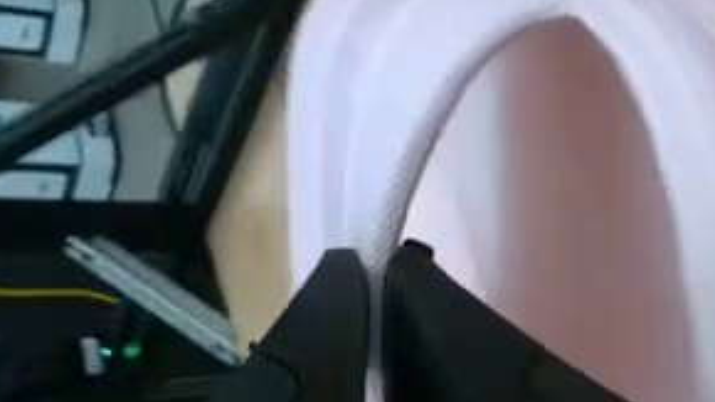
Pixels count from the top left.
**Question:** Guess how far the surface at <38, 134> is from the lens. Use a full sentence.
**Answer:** The distance from the camera to the surface at <38, 134> is 50.4 cm.

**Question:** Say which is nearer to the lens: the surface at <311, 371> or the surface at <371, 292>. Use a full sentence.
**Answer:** Between the surface at <311, 371> and the surface at <371, 292>, the one closer to the camera is the surface at <311, 371>.

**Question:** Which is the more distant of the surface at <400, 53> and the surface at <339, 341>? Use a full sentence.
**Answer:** Comparing the surface at <400, 53> with the surface at <339, 341>, the object at greater depth is the surface at <400, 53>.

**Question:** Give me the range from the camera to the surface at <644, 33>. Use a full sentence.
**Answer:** The photo places the surface at <644, 33> at a depth of 9.5 cm.

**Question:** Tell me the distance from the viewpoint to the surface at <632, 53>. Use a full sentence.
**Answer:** The range from the camera to the surface at <632, 53> is 9.5 cm.

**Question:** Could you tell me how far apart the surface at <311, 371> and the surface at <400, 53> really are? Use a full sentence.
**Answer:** Going straight from the surface at <311, 371> to the surface at <400, 53> covers 5.9 cm.

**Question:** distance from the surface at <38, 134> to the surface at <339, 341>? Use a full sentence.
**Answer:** Measured point to point, the surface at <38, 134> and the surface at <339, 341> are 47.9 cm apart.

